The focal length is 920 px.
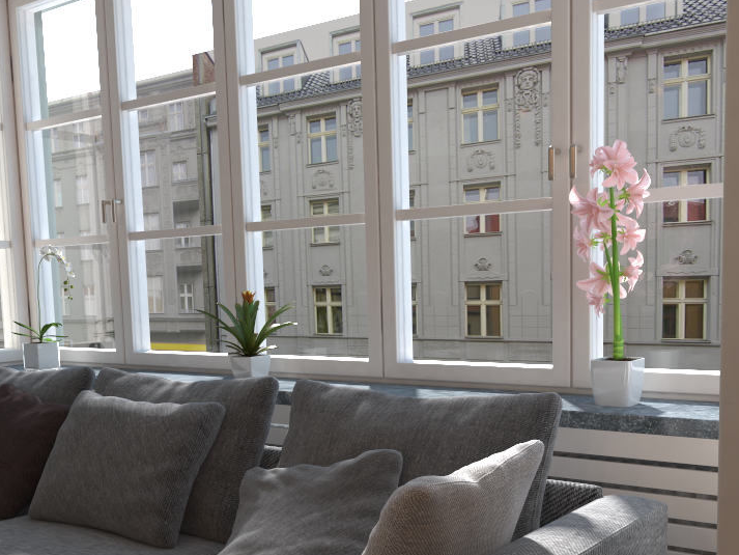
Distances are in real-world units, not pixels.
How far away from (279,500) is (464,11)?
61.9 metres

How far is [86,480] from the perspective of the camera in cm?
270

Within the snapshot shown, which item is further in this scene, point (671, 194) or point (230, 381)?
point (230, 381)

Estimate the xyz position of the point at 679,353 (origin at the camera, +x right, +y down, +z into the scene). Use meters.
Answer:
(18.52, 4.52, 54.61)

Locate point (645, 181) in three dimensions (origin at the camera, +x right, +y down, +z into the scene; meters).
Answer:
(0.70, -0.24, 2.39)

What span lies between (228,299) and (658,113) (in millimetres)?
55945

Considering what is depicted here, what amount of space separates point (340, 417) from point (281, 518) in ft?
1.17

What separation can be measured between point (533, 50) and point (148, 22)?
3529 cm

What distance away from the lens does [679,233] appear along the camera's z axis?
55.1 metres

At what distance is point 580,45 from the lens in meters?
2.67

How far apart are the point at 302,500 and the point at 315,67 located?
1665mm

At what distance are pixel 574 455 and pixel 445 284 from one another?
59956 mm

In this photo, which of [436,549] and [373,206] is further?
[373,206]

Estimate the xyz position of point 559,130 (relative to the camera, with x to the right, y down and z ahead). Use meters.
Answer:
(0.55, -0.42, 2.71)

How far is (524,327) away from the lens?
5975cm

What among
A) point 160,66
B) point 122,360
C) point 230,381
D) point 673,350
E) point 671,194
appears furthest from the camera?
point 673,350

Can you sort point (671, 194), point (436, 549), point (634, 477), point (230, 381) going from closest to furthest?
point (436, 549), point (634, 477), point (671, 194), point (230, 381)

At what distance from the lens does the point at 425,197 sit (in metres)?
63.2

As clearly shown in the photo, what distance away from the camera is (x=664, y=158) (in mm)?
55637

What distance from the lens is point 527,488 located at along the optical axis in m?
1.75

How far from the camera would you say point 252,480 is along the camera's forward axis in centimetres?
236

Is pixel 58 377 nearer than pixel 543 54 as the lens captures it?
Yes

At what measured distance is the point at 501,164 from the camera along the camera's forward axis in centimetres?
6079
